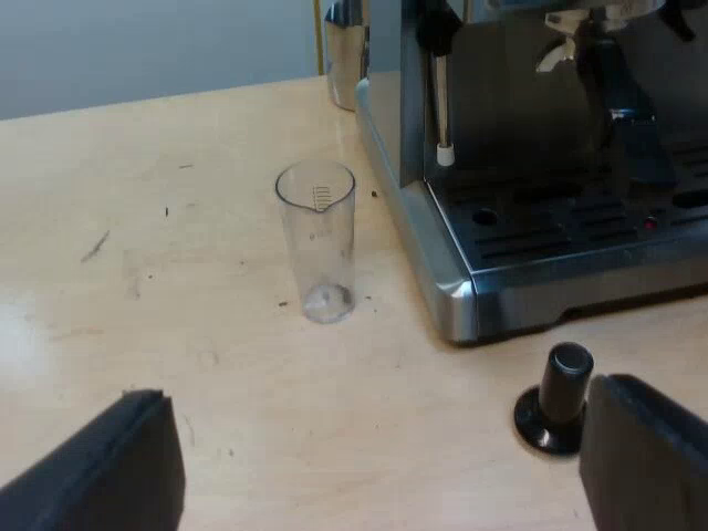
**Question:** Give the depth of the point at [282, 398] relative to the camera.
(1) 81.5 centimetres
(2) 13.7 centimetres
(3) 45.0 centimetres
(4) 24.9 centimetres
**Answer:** (3) 45.0 centimetres

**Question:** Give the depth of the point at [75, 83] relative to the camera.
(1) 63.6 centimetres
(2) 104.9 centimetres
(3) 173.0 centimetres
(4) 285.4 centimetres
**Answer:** (2) 104.9 centimetres

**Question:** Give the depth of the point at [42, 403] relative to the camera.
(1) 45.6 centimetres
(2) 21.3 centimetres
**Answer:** (1) 45.6 centimetres

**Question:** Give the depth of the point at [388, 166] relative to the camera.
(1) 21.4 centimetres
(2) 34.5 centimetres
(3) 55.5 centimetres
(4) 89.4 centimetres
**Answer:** (3) 55.5 centimetres

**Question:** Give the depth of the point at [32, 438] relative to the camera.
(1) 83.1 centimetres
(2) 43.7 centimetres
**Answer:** (2) 43.7 centimetres

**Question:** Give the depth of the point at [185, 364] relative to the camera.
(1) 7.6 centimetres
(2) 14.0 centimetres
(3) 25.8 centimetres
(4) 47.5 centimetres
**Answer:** (4) 47.5 centimetres

